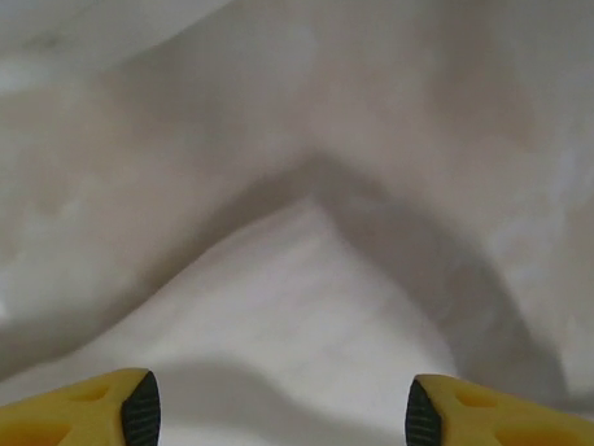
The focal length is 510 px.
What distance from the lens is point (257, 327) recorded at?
14.9cm

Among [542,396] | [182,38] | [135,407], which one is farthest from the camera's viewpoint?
[542,396]

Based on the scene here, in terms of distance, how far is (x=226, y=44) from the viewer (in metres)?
0.112

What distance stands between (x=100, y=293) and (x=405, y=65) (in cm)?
9.7

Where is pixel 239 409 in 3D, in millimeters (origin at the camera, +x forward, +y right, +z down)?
(161, -18, 58)

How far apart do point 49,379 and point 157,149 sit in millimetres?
72

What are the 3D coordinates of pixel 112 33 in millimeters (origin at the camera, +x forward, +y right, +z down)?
(104, -39, -40)

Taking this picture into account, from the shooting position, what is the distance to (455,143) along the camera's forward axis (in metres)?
0.139

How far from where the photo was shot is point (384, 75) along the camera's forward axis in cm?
12.5

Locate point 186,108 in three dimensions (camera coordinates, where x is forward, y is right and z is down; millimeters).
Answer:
(116, -26, -26)

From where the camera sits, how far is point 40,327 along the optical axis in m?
0.131

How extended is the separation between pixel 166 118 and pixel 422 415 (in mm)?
81

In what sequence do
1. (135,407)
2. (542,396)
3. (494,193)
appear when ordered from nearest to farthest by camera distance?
(135,407)
(494,193)
(542,396)

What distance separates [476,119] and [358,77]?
0.037 meters

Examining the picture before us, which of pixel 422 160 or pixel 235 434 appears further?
pixel 235 434

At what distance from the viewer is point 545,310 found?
0.584ft

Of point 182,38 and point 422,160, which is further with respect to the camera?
point 422,160

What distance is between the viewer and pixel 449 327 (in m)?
0.169

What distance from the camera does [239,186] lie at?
12.8cm

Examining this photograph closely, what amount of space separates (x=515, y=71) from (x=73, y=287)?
0.419 ft

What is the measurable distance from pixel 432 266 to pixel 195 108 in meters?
0.085

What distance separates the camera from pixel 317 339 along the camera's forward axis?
0.514 feet

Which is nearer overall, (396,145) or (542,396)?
(396,145)
